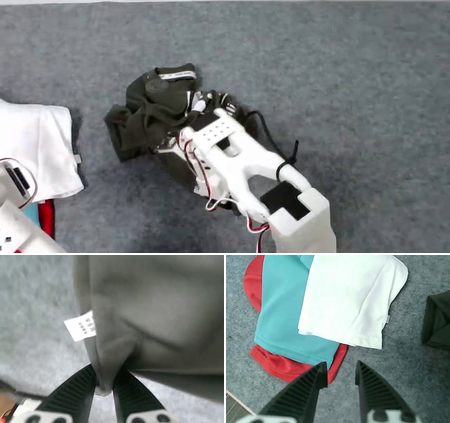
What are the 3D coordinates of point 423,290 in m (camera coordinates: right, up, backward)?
(0.144, 0.081, -0.279)

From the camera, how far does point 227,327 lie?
0.304 metres

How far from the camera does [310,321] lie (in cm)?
22.8

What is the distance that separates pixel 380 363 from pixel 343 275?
5.96 inches

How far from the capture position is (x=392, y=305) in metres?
0.281

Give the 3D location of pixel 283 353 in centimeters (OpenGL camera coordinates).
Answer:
(-8.6, -2.2, -26.1)

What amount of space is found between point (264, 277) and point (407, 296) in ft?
0.750

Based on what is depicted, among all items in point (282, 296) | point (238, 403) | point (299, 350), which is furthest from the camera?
point (238, 403)

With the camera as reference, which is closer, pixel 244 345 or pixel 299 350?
pixel 299 350

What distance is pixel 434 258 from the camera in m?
0.283

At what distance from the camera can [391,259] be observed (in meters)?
0.239

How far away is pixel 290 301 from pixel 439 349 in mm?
243

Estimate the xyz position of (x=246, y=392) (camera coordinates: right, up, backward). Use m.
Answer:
(-0.160, -0.093, -0.289)

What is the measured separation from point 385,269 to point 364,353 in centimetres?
13.3

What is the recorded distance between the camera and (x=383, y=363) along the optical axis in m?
0.274

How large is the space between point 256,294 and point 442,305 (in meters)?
0.309

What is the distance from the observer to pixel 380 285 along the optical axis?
0.793ft

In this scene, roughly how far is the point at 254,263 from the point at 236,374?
0.195 meters

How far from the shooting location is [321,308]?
0.739 feet

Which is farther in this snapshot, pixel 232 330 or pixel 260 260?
pixel 232 330

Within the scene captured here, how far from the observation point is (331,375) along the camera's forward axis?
0.269 meters

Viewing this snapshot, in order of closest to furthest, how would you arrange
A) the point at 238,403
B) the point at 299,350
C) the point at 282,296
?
1. the point at 282,296
2. the point at 299,350
3. the point at 238,403

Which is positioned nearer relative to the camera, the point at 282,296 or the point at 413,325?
the point at 282,296
